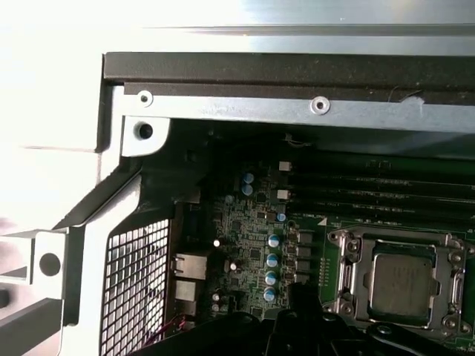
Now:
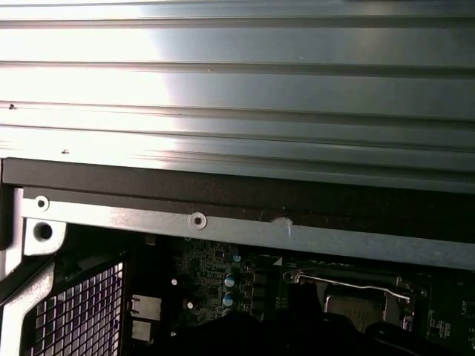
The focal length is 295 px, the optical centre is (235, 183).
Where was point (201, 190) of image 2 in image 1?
[326, 71]
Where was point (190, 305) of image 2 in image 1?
[233, 267]
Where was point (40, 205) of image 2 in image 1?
[143, 100]
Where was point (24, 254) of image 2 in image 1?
[122, 155]
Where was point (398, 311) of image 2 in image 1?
[449, 269]
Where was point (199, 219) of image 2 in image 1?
[321, 104]
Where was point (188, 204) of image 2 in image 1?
[309, 88]
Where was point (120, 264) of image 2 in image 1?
[166, 220]
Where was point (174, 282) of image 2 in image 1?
[217, 244]
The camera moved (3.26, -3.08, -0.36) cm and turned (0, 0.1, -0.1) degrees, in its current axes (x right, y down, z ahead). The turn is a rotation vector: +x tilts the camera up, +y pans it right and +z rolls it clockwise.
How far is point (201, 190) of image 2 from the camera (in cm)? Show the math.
Same point in image 1: (326, 71)
Lens distortion: small
Corrected for the turn = (326, 71) rotated by (0, -0.1, 0.1) degrees = (326, 71)
Shift in x = 326 - 201 = 125 px
Pixels from centre = 326 - 235 = 91 px
Depth = (focal length * move right - pixels from centre * move ahead) / shift = (295 * 3.26 - 91 * (-0.36)) / 125 = (961.7 - (-32.76)) / 125 = 994.46 / 125 = 8.0 cm
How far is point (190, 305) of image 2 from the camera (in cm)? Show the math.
Same point in image 1: (233, 267)
Lens distortion: small
Corrected for the turn = (233, 267) rotated by (0, -0.1, 0.1) degrees = (232, 267)
Shift in x = 232 - 190 = 42 px
Pixels from centre = 232 - 235 = -3 px
Depth = (focal length * move right - pixels from centre * move ahead) / shift = (295 * 3.26 - (-3) * (-0.36)) / 42 = (961.7 - 1.08) / 42 = 960.62 / 42 = 22.9 cm
